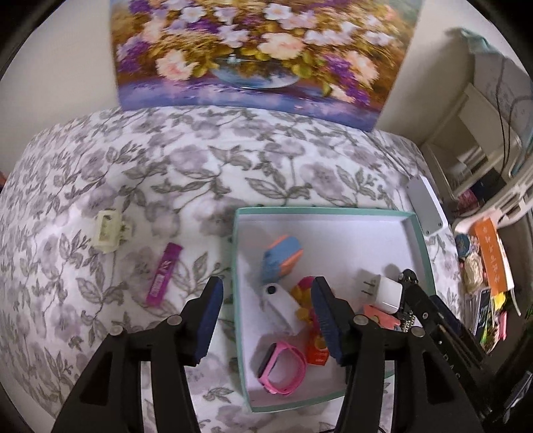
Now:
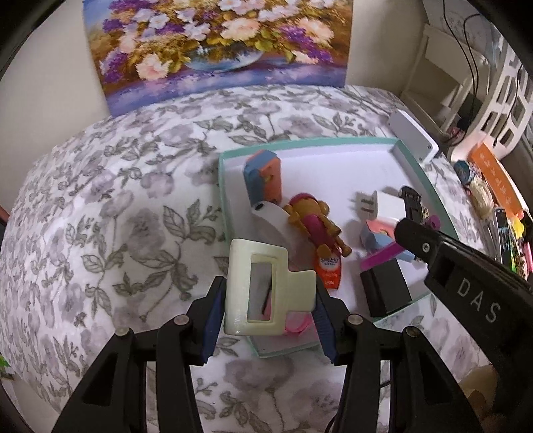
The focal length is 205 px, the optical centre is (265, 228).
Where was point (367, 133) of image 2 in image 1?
[385, 196]
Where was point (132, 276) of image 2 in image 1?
[133, 317]
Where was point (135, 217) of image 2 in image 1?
[136, 254]
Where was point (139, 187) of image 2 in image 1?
[143, 218]
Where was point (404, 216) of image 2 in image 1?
[398, 303]
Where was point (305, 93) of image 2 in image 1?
[332, 134]
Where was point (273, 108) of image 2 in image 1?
[297, 149]
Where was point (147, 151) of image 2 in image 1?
[154, 172]
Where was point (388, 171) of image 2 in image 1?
[396, 246]
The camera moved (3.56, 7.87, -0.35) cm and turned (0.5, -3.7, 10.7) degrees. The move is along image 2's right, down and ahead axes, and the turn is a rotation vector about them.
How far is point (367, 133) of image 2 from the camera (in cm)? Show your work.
Same point in image 1: (385, 196)
Lens distortion: too large to triangulate
Estimated depth ~ 31.0 cm
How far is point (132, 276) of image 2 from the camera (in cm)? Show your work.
Same point in image 1: (133, 317)
Lens distortion: too large to triangulate
Estimated depth ~ 20.2 cm
